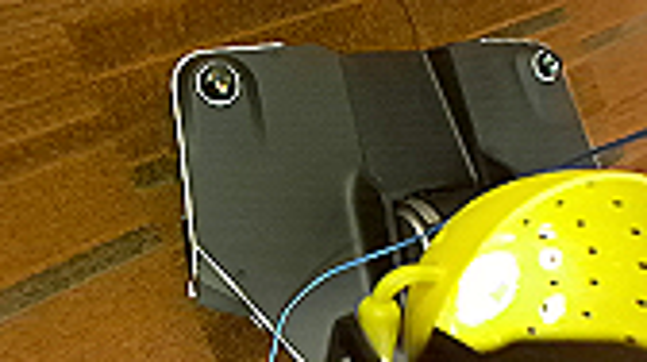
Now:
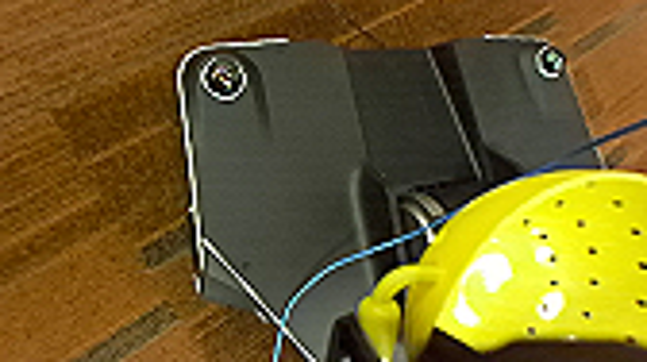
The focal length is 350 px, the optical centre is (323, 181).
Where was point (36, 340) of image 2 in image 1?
[20, 239]
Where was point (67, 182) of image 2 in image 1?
[71, 93]
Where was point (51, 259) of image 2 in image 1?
[46, 164]
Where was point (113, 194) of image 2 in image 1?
[114, 111]
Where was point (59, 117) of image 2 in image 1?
[72, 31]
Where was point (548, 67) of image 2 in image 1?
moved
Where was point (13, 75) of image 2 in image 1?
out of view
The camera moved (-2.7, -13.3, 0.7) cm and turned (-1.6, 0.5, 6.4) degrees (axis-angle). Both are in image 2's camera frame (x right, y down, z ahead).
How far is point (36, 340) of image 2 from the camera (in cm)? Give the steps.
In image 1: (20, 239)
Lens distortion: small
Without the rotation = (20, 239) rotated by (1.6, -0.5, -6.4) degrees = (24, 263)
Disparity in y = 263 − 340 = -77 px
Pixels from centre = 263 − 181 = 82 px
Depth = (focal length × move down − pixels from centre × move ahead) ÷ disparity = (350 × (-13.3) − 82 × 0.7) ÷ (-77) = (-4655 − 57.4) ÷ (-77) = -4712.4 ÷ (-77) = 61.2 cm
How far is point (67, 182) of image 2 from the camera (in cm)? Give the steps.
In image 1: (71, 93)
Lens distortion: small
Without the rotation = (71, 93) rotated by (1.6, -0.5, -6.4) degrees = (56, 111)
Disparity in y = 111 − 182 = -71 px
Pixels from centre = 111 − 181 = -70 px
Depth = (focal length × move down − pixels from centre × move ahead) ÷ disparity = (350 × (-13.3) − (-70) × 0.7) ÷ (-71) = (-4655 − (-49)) ÷ (-71) = -4606 ÷ (-71) = 64.9 cm
